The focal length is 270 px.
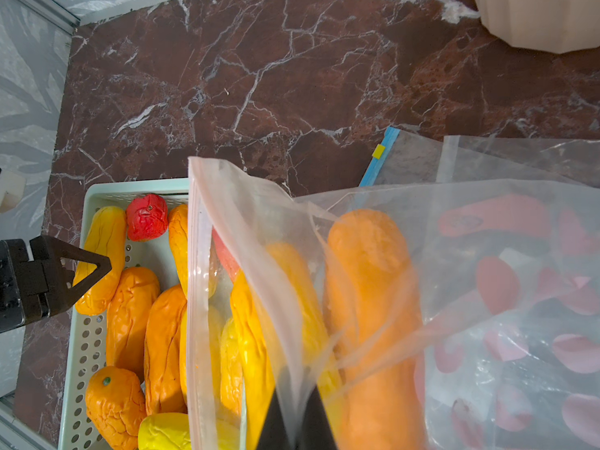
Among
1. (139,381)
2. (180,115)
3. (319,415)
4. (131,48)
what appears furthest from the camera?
(131,48)

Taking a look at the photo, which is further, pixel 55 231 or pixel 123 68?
pixel 55 231

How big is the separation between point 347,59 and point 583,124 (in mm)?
229

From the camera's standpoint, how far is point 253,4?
0.38 metres

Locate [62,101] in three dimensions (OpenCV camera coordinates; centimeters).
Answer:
(-46.6, -22.6, 52.2)

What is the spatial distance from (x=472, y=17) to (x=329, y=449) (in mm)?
365

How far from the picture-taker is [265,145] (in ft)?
1.15

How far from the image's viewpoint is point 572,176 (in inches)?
9.24

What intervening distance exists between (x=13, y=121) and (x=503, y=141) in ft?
2.57

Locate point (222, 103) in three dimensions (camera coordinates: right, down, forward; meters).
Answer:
(-0.109, -0.159, 0.381)

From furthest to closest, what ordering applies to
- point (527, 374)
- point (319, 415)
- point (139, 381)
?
point (139, 381), point (527, 374), point (319, 415)

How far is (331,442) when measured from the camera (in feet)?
0.21

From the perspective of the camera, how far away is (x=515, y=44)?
10.03 inches

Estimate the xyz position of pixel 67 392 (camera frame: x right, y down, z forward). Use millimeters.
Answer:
(-288, 193, 333)

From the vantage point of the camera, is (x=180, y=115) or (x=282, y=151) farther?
(x=180, y=115)

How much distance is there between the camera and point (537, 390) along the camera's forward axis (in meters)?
0.21

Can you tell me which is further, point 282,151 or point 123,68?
point 123,68

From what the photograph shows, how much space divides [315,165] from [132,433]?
1.148ft

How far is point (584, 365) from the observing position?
204mm

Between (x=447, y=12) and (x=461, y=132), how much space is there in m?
0.12

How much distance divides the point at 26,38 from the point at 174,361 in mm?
642

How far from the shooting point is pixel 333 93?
32.4 cm

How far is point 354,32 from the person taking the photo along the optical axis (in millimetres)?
321
